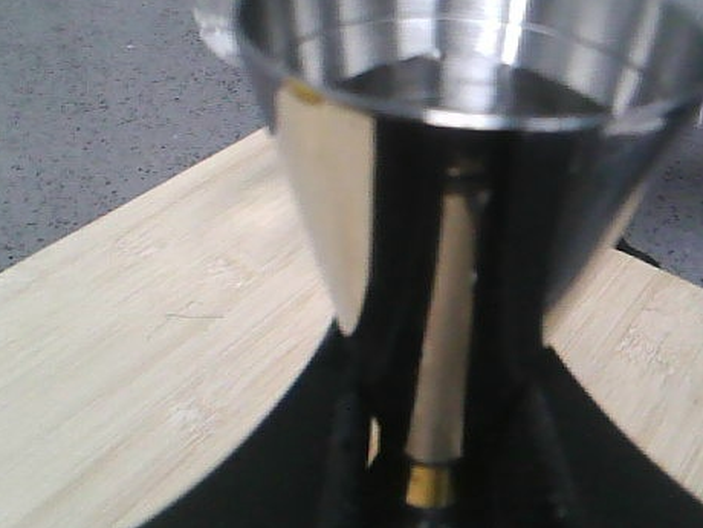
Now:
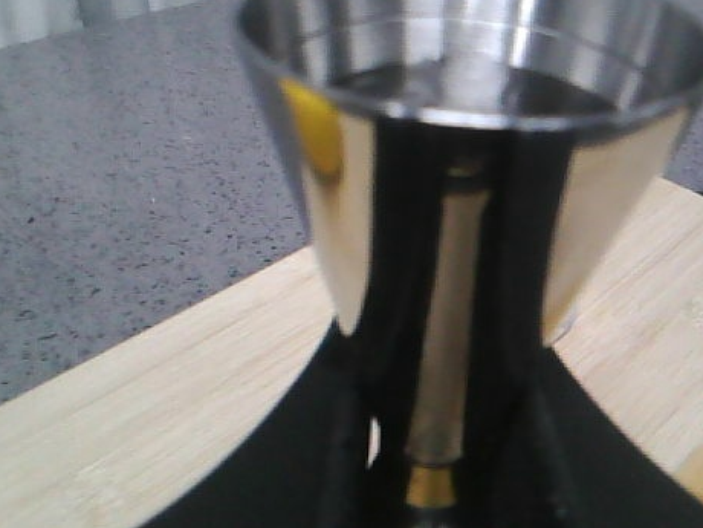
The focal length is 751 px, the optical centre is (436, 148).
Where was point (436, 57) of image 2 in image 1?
moved
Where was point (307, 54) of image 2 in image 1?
moved
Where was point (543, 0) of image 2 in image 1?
moved
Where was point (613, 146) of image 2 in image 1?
moved
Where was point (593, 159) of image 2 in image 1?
moved
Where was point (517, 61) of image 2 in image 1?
moved
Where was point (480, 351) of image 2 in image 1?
on the gripper
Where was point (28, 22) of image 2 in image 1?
out of view
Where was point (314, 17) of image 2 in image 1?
moved
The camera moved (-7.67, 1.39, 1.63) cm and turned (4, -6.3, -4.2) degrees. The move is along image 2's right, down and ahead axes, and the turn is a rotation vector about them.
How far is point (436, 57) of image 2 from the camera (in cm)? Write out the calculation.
In image 1: it moved, so can't triangulate
Depth by eye ≈ 10.5 cm
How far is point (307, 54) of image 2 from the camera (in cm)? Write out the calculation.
In image 1: it moved, so can't triangulate
Depth by eye ≈ 9.4 cm
